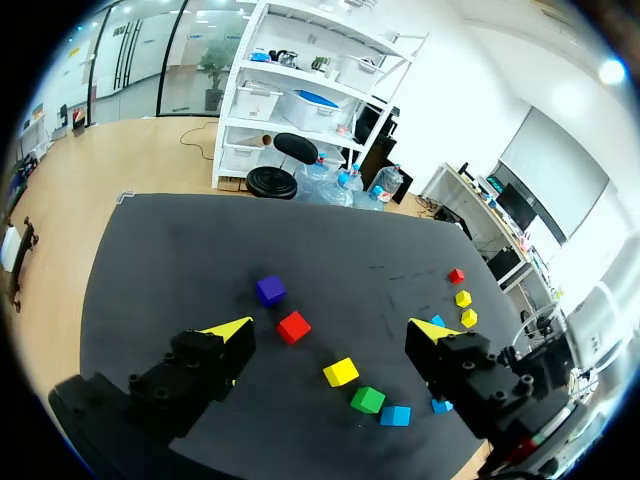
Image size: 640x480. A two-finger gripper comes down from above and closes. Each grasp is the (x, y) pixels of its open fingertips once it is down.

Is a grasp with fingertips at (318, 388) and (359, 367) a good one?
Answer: Yes

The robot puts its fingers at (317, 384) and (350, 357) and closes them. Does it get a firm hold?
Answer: Yes

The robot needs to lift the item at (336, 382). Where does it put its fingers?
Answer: [[335, 352], [339, 395]]

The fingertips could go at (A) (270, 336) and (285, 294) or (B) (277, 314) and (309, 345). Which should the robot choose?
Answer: B

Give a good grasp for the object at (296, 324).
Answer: [[279, 316], [304, 345]]

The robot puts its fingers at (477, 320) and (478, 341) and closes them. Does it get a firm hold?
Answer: No

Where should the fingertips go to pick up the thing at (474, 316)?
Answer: [[466, 308], [467, 334]]

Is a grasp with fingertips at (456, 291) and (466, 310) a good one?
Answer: Yes

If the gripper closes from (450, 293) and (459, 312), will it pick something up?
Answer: No

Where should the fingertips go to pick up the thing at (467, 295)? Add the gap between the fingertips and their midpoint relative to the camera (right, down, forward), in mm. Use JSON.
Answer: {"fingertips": [[455, 291], [466, 310]], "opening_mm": 61, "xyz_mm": [342, 148, 460]}

